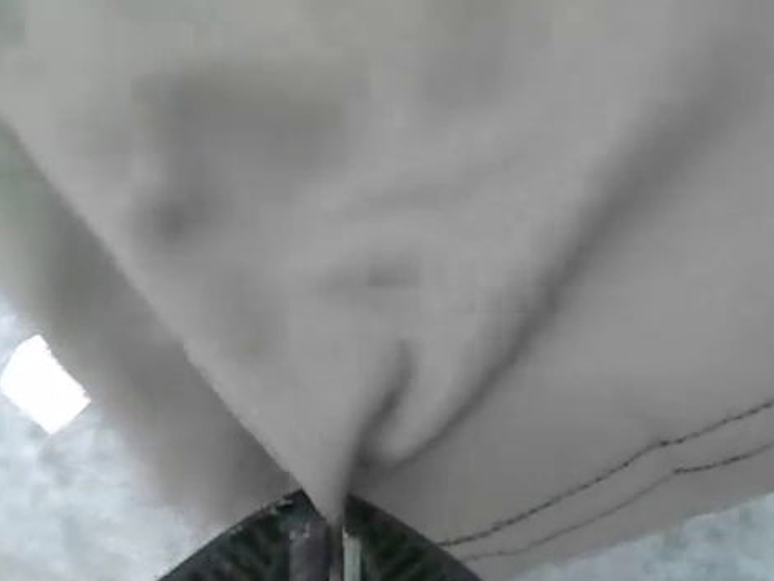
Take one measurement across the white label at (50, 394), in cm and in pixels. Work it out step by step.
Actual span ≈ 1.7 cm
Opposite edges: (12, 356), (74, 418)
Apparent span = √((74 - 12)² + (418 - 356)²) = 88 px
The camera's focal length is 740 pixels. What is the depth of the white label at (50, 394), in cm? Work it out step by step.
Depth = focal length · actual span / apparent span = 740 · 1.7 / 88 = 14.3 cm
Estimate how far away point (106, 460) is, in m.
0.161
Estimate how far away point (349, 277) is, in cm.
12.8
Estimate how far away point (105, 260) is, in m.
0.136
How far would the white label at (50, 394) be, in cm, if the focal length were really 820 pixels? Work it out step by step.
Depth = focal length · actual span / apparent span = 820 · 1.7 / 88 = 15.8 cm
